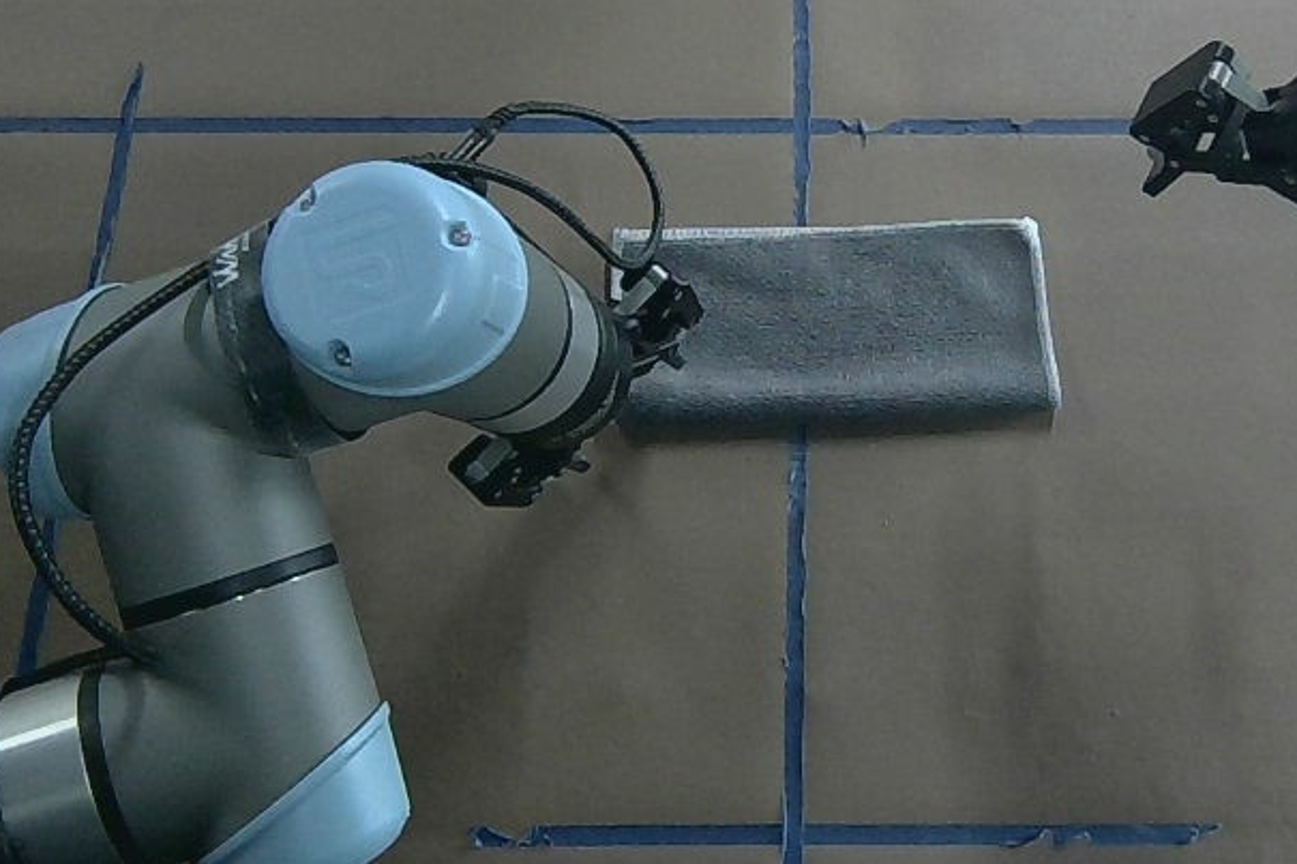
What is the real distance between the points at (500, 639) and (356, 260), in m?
0.358
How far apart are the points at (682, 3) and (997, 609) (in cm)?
41.5
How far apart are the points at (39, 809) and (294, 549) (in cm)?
11.2
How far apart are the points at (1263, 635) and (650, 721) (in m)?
0.326
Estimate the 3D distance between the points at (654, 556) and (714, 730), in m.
0.097
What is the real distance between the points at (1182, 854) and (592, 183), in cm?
48.8
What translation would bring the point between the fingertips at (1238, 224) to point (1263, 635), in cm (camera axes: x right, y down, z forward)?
3.6, 21.3, 8.4
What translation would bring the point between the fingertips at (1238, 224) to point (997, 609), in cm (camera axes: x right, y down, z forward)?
-10.4, 20.0, 8.6
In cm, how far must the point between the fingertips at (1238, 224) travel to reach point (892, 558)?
25.5
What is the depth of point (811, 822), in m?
0.759
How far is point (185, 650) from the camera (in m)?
0.507
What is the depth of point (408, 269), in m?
0.484
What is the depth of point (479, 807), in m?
0.760
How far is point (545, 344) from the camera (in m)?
0.564
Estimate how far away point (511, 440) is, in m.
0.707
